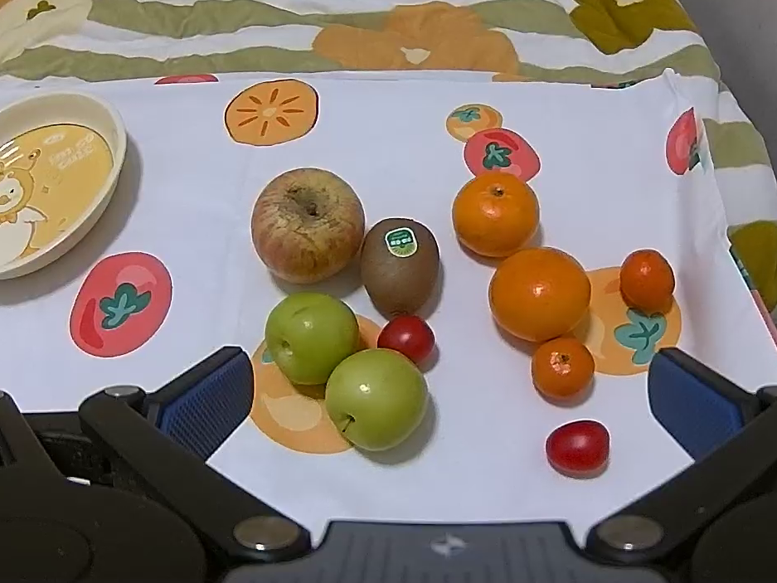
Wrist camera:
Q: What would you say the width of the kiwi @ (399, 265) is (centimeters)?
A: 5.0
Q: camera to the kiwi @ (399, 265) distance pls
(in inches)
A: 14.8
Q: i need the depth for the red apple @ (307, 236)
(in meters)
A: 0.362
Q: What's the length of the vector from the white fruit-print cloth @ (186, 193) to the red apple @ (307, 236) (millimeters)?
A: 149
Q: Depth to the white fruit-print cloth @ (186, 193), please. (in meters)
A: 0.449
